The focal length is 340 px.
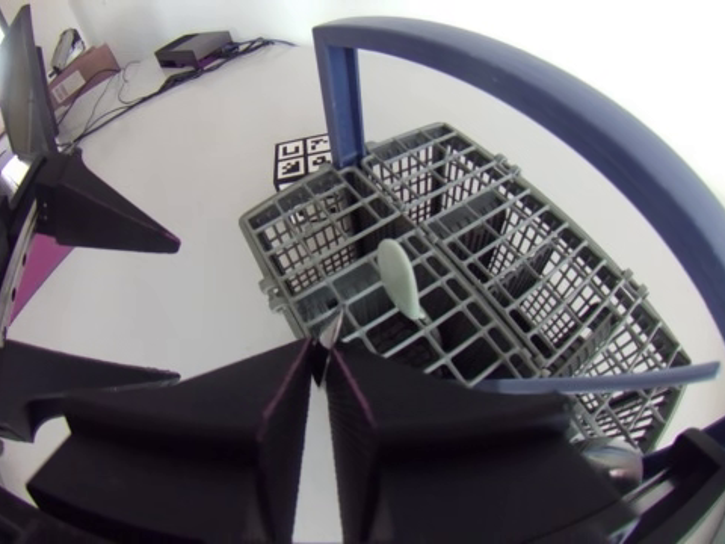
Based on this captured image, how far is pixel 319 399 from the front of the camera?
23.6 centimetres

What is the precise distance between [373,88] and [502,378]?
47.5 centimetres

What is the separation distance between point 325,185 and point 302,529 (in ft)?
0.747

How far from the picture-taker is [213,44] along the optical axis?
2.067 ft

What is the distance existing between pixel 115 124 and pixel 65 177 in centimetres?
65.3

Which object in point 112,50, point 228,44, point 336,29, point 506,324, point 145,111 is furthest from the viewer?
point 112,50

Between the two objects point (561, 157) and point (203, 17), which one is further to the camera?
point (203, 17)

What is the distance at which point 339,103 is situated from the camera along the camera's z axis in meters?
0.152

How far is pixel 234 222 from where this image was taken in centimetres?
34.2

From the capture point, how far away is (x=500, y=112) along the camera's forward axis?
16.29 inches

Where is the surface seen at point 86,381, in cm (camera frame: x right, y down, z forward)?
(-9.7, 4.2, 8.9)

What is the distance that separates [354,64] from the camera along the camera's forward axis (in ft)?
0.448

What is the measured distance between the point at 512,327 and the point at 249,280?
23.7 cm

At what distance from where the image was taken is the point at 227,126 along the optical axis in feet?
1.502

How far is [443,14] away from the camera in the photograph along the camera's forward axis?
0.418 meters

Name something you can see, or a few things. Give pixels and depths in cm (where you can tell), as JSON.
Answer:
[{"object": "pale spoon", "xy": [399, 280], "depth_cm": 10.2}, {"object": "metal utensil", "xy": [334, 327]}]

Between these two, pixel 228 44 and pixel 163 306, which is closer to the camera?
pixel 163 306

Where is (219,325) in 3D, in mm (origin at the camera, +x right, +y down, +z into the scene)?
(-123, 48, 277)
